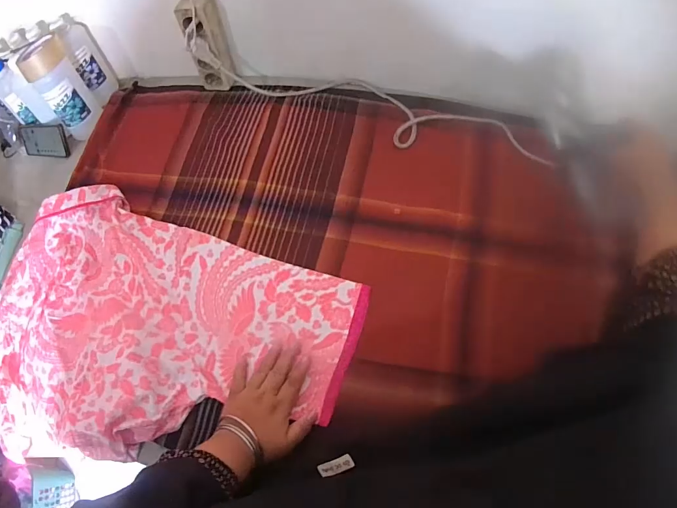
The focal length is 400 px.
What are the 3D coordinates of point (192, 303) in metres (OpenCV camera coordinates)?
(-0.203, 0.067, 0.528)

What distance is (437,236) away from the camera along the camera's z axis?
0.555m

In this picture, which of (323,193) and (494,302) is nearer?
(494,302)

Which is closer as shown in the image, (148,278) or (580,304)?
(580,304)

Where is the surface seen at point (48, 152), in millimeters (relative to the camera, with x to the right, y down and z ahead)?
(-617, -222, 672)

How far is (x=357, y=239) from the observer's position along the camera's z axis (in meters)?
0.557

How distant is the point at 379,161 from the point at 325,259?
0.582ft

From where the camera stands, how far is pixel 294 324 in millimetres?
507

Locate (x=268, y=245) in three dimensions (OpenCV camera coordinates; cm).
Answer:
(-9.8, -1.1, 55.7)

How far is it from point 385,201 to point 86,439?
52.1 cm

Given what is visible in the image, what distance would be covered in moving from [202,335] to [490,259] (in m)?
0.403

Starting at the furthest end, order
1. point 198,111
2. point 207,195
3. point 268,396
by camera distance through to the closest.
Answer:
point 198,111 > point 207,195 > point 268,396

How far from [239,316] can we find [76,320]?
0.264 metres

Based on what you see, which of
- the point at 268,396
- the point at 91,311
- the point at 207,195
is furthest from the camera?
the point at 207,195

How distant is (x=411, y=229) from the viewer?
22.01 inches

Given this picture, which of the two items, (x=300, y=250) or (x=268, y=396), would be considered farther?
(x=300, y=250)

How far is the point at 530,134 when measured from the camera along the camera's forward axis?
22.39 inches

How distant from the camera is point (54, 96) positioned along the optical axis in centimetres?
55.4

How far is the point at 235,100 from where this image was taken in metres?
0.671

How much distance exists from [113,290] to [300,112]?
412 mm

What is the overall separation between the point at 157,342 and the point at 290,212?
0.261 metres

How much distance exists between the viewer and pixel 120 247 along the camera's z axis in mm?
554

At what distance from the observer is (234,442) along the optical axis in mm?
406
